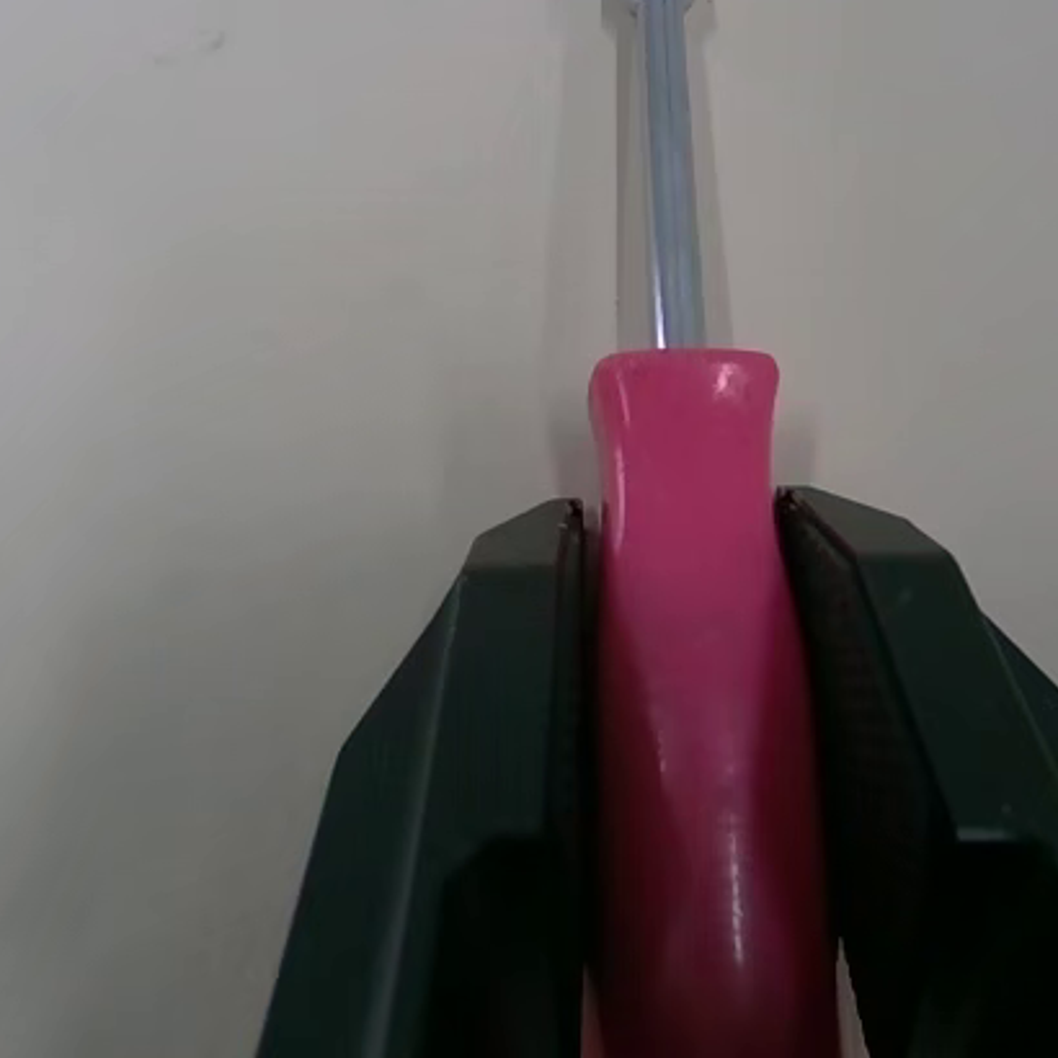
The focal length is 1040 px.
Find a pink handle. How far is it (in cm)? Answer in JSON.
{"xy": [716, 907], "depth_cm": 7.0}
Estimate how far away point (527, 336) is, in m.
0.117
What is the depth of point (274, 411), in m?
0.116
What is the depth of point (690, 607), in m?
0.081
